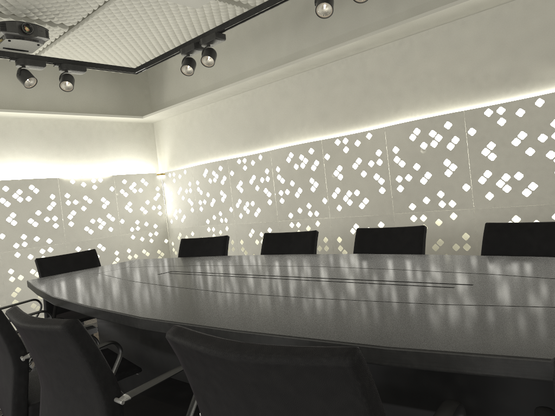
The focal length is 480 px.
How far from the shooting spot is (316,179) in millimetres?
4053

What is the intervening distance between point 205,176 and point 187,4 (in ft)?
8.36

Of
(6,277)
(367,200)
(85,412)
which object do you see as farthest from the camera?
(6,277)

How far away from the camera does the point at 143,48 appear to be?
14.7 ft

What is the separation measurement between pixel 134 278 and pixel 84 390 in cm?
128

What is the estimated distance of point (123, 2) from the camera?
11.3 ft

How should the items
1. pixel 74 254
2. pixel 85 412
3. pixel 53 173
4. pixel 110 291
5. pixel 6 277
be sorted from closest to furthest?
1. pixel 85 412
2. pixel 110 291
3. pixel 74 254
4. pixel 6 277
5. pixel 53 173

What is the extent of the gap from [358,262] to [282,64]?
8.82 feet

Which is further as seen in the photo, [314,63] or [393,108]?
[314,63]

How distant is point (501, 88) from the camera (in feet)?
10.0

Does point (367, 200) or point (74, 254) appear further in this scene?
point (367, 200)

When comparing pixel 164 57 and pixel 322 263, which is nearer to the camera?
pixel 322 263

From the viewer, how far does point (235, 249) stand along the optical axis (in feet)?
15.9

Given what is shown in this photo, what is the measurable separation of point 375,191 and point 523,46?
1.36 meters

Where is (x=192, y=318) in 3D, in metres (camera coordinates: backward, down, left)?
(-1.41, 0.32, 0.25)

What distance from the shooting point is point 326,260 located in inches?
90.1

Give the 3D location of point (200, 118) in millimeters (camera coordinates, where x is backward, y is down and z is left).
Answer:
(-5137, -953, 820)

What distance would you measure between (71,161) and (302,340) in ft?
14.9

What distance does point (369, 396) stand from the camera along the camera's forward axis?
2.31 feet

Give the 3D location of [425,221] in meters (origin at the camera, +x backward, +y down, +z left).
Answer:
(-3.44, 0.10, -1.06)

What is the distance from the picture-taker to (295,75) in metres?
4.20

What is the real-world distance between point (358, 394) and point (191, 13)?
3.65 metres

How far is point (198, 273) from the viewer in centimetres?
233
